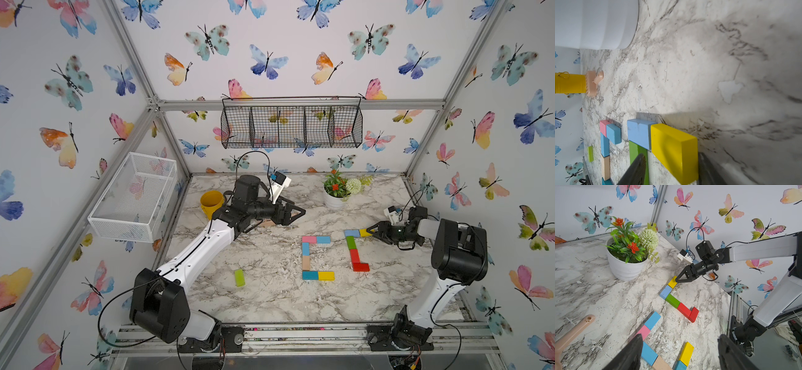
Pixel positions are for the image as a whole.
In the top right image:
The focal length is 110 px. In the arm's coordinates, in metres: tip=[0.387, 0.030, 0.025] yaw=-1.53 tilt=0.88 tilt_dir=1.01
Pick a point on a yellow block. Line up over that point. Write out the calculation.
Yellow block: at (673, 149)
Going straight down, the gripper lands at: (668, 160)
Gap right in the image ~ 0.006 m
Gap up in the image ~ 0.012 m
Image right, in the arm's axes = (cos(yaw), sin(yaw)) = (cos(-1.53), sin(-1.53)) = (0.041, -0.999)
Image up, in the arm's axes = (-sin(yaw), cos(yaw)) = (0.999, 0.041)
Move = gap right * image right + gap up * image up = 0.006 * (0.041, -0.999) + 0.012 * (0.999, 0.041) = (0.012, -0.006) m
New position = tip + move = (0.387, 0.030) + (0.012, -0.006) = (0.399, 0.024) m
Length of the move = sqrt(0.012**2 + (-0.006)**2) = 0.013 m
Lined up already (within 0.02 m)? 0.013 < 0.02, so yes
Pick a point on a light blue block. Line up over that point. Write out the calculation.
Light blue block: at (638, 132)
Going straight down, the gripper lands at: (668, 160)
Gap right in the image ~ -0.065 m
Gap up in the image ~ 0.006 m
Image right, in the arm's axes = (cos(yaw), sin(yaw)) = (cos(-1.53), sin(-1.53)) = (0.041, -0.999)
Image up, in the arm's axes = (-sin(yaw), cos(yaw)) = (0.999, 0.041)
Move = gap right * image right + gap up * image up = -0.065 * (0.041, -0.999) + 0.006 * (0.999, 0.041) = (0.003, 0.065) m
New position = tip + move = (0.387, 0.030) + (0.003, 0.065) = (0.390, 0.095) m
Length of the move = sqrt(0.003**2 + 0.065**2) = 0.065 m
Lined up already (within 0.02 m)? 0.065 >= 0.02, so no
